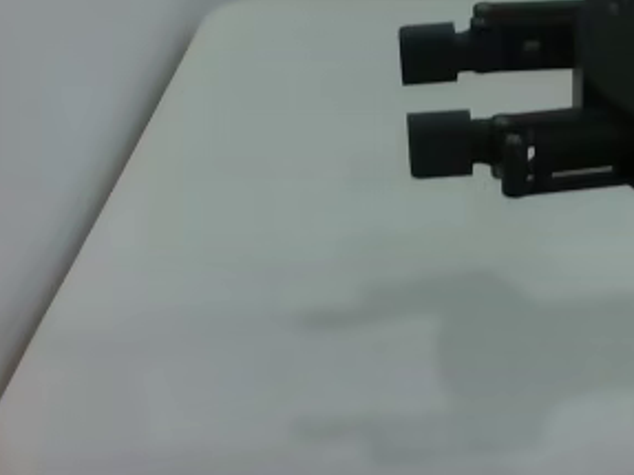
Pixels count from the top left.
Along the viewing direction, how far away is the spot at (241,473)? In cm, please. Leave out the unit. 45.6
Which is farther from the spot the photo was taken from, the spot at (511,288) or the spot at (601,113)? spot at (511,288)
Is it the spot at (361,9) or the spot at (442,80) that's closer to the camera? spot at (442,80)
Farther one, the spot at (140,113) or the spot at (546,235)? spot at (140,113)
Estimate the distance that separates the spot at (442,80) and the spot at (511,288). In cm, please. Leave out the unit. 12.8
